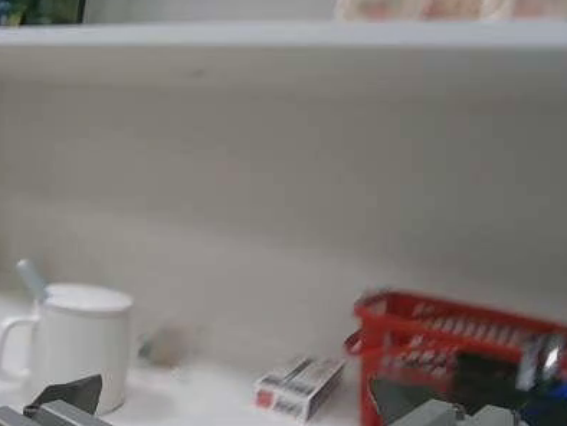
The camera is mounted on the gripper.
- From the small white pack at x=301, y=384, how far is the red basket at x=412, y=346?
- I'd say 129 mm.
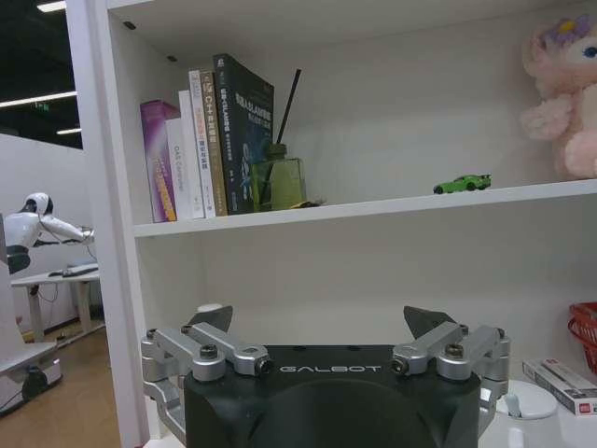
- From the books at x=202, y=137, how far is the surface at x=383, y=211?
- I'd say 310 mm.
